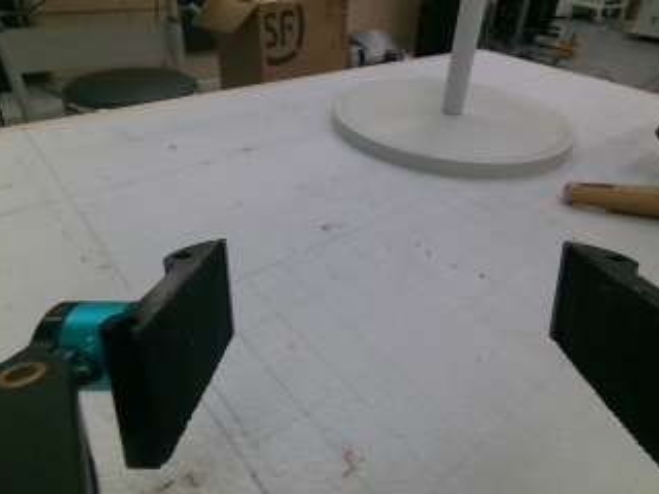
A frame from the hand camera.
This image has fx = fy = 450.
nearer to lens (point 649,301 / point 474,93) = point 649,301
deeper of point 52,173 and point 439,89 = point 439,89
further back: point 384,161 or point 163,404 = point 384,161
point 489,196 range from camera (meters) = 0.300
direct distance point 489,196–point 649,301 (meters) = 0.241
point 384,161–point 474,93 distance (meters) = 0.174
